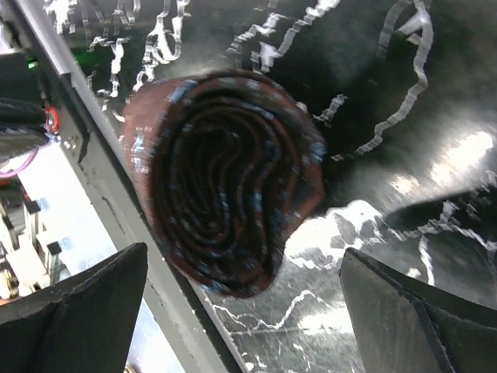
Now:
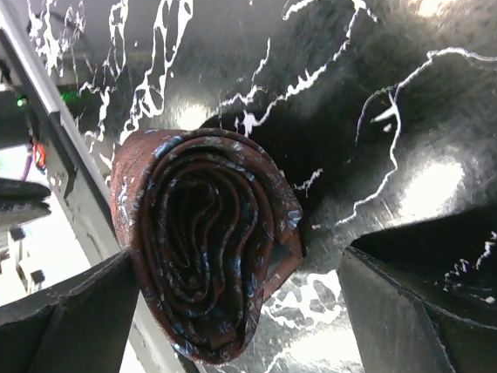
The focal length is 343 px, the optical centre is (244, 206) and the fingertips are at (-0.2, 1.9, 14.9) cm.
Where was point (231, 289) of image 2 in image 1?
[252, 225]
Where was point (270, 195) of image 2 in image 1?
[290, 131]
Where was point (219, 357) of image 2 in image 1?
[249, 291]
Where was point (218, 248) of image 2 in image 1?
[236, 187]
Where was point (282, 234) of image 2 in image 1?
[304, 170]
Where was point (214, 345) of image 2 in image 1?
[243, 280]
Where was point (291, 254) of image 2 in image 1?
[313, 189]
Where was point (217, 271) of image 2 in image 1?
[237, 210]
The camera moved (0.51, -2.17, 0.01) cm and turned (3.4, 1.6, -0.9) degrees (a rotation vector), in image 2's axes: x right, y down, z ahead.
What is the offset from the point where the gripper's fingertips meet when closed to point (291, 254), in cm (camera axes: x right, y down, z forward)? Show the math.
Same point in image 1: (313, 189)
Lens distortion: small
With the camera's turn undone = (313, 189) rotated by (-3.4, -1.6, 0.9) degrees = (303, 210)
Disparity in y = 210 - 254 = -44 px
Pixels from centre = 210 - 206 = 4 px
Depth = (focal length * move down - pixels from centre * move ahead) / disparity = (343 * (-2.17) - 4 * 0.01) / (-44) = (-744.31 - 0.04) / (-44) = -744.35 / (-44) = 16.9 cm
Right of the camera = (x - centre x) * depth / focal length = (291 - 244) * 16.9 / 343 = 2.3 cm
Down from the camera = (y - centre y) * depth / focal length = (254 - 206) * 16.9 / 343 = 2.4 cm
Offset = (right, down, depth) - fingertips = (2.3, 2.4, 16.9) - (-0.2, 1.9, 14.9) = (2.5, 0.5, 2.0) cm
If I closed now, would that point be between the fingertips? maybe
